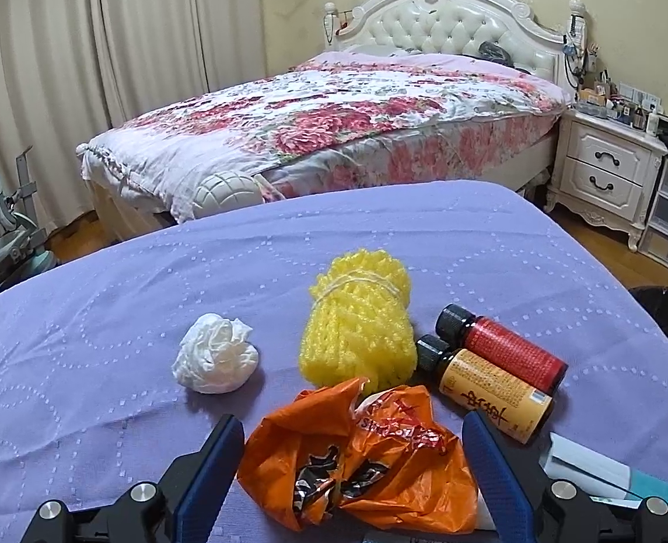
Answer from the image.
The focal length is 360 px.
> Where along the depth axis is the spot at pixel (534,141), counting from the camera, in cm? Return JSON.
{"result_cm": 119.3}
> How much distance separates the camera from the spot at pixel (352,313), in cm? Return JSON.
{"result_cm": 15.1}
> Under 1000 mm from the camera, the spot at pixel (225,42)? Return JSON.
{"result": false}
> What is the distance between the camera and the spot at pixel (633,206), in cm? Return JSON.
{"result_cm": 121.4}
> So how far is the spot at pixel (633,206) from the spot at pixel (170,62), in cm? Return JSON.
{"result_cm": 306.8}
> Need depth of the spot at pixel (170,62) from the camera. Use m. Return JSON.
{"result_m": 2.194}
